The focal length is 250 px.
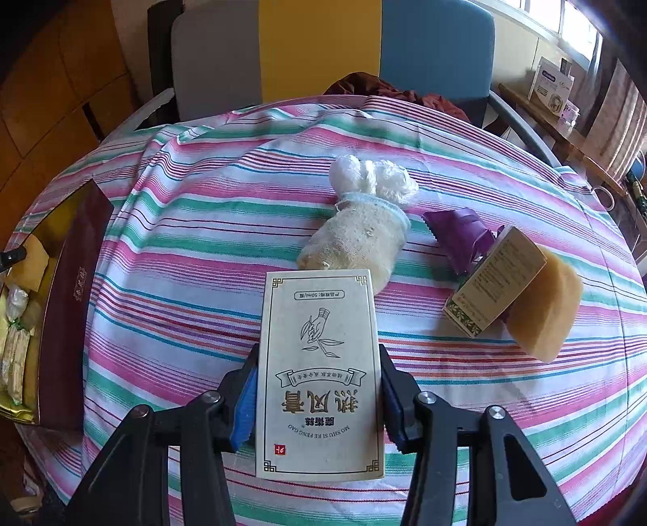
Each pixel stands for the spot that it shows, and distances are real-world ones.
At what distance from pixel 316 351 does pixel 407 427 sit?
50 millimetres

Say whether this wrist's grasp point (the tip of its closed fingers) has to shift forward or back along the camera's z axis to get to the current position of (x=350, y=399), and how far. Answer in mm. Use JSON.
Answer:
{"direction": "back", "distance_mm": 37}

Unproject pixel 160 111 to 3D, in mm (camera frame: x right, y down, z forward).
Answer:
(-606, -659, 638)

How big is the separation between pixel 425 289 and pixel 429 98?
1.415ft

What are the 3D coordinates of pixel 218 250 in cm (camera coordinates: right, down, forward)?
(-8.0, -2.6, 18.8)

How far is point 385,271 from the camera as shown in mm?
144

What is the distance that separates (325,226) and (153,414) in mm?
138

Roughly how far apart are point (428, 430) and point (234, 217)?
20.5 cm

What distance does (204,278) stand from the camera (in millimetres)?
176

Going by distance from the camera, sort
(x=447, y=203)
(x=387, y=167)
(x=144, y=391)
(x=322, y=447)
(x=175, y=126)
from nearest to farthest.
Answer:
1. (x=322, y=447)
2. (x=144, y=391)
3. (x=387, y=167)
4. (x=447, y=203)
5. (x=175, y=126)

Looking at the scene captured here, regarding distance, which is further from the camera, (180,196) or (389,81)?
(389,81)

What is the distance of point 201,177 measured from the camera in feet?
0.746

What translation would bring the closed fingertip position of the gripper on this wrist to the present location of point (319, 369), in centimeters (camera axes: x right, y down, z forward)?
(-0.1, 0.0, -3.0)

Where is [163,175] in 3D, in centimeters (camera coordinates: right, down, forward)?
(-18.9, -13.1, 24.0)

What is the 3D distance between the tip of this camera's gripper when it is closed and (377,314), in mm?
53

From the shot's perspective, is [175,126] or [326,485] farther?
[175,126]

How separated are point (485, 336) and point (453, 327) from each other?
29mm

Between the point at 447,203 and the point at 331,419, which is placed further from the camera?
the point at 447,203

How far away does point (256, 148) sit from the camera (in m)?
0.235

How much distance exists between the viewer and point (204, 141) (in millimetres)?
273

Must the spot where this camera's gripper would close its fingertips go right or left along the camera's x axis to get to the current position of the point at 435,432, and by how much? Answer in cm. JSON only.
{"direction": "right", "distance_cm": 3.5}

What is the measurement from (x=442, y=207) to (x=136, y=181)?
1.179ft

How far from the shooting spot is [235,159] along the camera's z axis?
24.5 cm

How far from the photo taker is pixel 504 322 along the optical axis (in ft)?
0.455

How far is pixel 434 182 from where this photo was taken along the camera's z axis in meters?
0.226

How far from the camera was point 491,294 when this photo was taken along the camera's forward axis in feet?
0.403

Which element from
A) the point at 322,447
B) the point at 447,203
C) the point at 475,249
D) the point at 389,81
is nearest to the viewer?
the point at 322,447
